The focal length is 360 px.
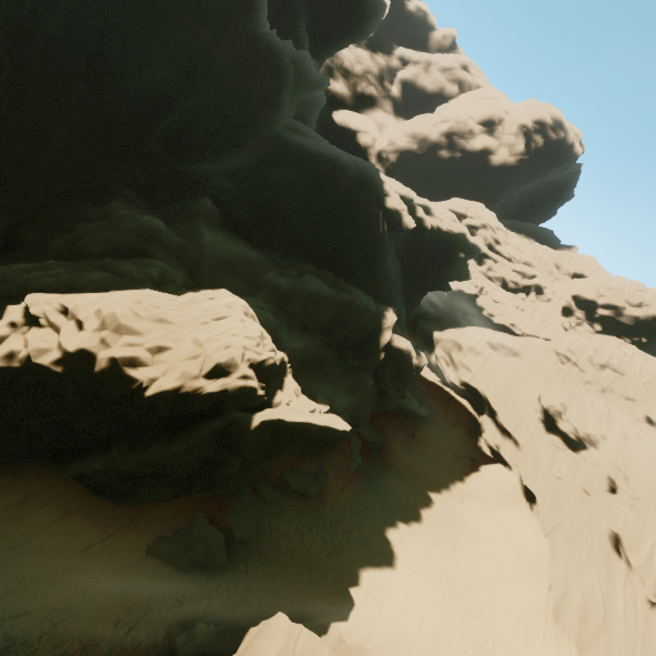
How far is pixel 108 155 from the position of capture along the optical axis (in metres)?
22.9

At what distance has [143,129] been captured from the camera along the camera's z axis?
22.4 metres

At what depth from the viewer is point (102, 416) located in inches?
567

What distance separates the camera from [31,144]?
63.0 ft

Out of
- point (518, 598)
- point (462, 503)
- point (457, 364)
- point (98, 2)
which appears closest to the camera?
point (98, 2)

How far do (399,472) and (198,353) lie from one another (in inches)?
1015

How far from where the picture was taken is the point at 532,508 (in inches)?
1241

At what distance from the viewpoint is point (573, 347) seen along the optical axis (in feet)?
143

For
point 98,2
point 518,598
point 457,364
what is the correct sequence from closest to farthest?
point 98,2, point 518,598, point 457,364

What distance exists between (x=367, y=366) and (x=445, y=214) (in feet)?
74.5

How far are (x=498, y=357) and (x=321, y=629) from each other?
38.8m

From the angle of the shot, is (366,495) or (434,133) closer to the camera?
(366,495)

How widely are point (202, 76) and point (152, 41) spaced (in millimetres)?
3657

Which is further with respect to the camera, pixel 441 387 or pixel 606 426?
pixel 441 387

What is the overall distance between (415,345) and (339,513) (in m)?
34.5

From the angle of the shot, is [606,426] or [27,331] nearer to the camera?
[27,331]

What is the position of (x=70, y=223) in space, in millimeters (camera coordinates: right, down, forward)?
(-15563, -6295, 22018)

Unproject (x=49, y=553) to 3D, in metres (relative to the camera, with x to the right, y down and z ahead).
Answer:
(-11.48, 9.32, 14.69)

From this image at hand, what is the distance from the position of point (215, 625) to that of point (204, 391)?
10.9 metres

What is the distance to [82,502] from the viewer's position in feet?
52.9

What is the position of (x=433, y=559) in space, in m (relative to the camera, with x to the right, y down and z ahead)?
(7.54, 16.54, 24.74)

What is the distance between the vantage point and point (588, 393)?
129 ft

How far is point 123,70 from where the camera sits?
19662 millimetres
